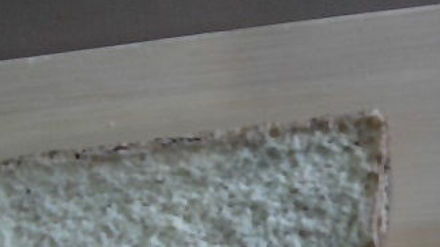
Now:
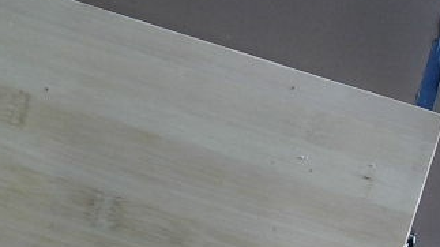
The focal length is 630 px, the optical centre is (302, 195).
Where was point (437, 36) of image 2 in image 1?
out of view
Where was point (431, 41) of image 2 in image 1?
out of view
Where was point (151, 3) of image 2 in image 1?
out of view
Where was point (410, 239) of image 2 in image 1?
out of view
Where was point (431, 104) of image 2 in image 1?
out of view
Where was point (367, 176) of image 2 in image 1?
out of view
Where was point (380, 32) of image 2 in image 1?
out of view
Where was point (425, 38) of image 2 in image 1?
out of view
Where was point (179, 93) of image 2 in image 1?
out of view
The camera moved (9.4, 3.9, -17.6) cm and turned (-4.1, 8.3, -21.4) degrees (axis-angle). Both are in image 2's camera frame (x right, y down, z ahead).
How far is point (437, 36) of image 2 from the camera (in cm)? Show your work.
Match in image 1: out of view, so can't triangulate
Depth ≈ 34.5 cm
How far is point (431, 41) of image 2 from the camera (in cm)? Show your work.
Match in image 1: out of view, so can't triangulate
Depth ≈ 34.5 cm
